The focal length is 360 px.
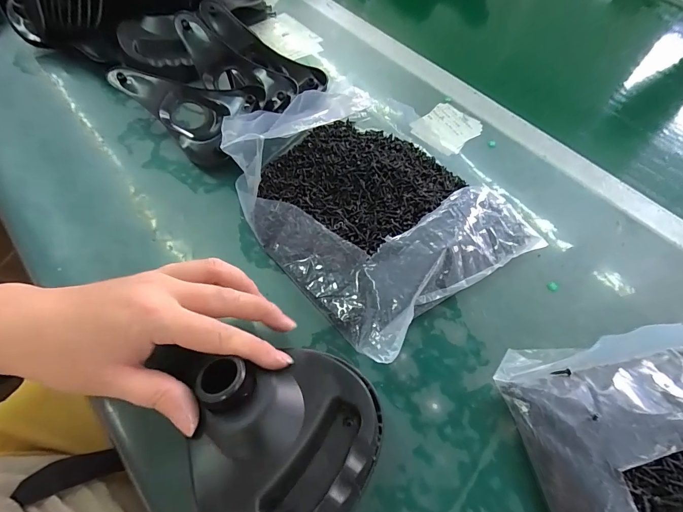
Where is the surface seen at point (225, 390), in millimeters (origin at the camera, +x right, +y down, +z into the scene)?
(-66, 76, 203)

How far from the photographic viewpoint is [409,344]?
0.994 ft

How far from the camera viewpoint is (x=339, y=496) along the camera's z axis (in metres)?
0.203

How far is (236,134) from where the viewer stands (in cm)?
32.9

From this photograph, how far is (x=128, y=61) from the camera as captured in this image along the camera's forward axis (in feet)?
1.415

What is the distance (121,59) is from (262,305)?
1.297 feet

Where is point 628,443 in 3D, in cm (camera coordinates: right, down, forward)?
(19.5, 12.7, 24.2)

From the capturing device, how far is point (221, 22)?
1.388ft

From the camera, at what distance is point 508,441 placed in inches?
10.56

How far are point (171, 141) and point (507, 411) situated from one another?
43.3 centimetres

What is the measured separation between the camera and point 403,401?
28.1 cm

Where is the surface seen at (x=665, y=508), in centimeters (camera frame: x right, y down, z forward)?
(20.5, 16.0, 22.5)

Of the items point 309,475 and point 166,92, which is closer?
point 309,475

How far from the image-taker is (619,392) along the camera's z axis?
0.265m

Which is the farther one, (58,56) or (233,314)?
(58,56)

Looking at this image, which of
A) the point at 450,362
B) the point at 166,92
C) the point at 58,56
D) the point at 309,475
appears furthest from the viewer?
the point at 58,56

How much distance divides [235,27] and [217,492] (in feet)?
1.504

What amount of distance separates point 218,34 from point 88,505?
468 mm

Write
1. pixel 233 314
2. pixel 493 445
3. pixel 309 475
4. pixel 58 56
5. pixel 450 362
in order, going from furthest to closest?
pixel 58 56 → pixel 450 362 → pixel 493 445 → pixel 233 314 → pixel 309 475

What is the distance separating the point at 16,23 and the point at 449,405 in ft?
2.235

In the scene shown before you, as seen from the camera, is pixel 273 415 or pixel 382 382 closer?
pixel 273 415

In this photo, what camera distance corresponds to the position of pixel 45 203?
371mm

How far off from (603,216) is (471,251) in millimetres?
173
